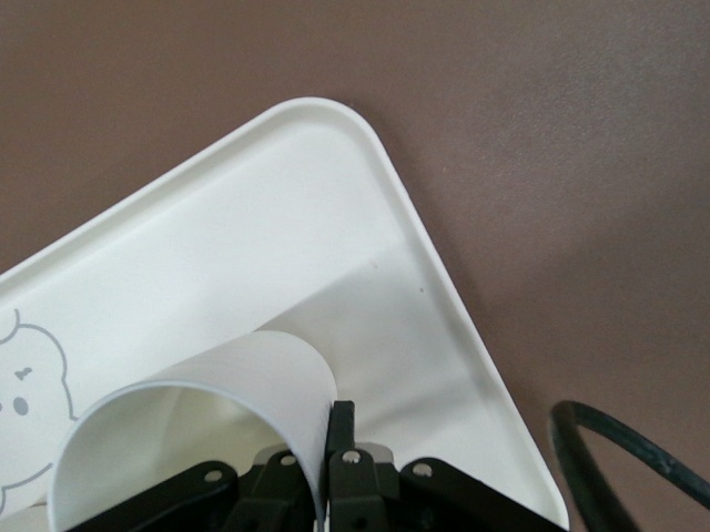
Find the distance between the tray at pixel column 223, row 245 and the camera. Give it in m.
~0.193 metres
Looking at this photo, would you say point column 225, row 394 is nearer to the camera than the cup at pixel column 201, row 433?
yes
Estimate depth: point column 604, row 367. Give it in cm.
~17.3 centimetres
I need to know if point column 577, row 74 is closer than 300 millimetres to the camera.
yes
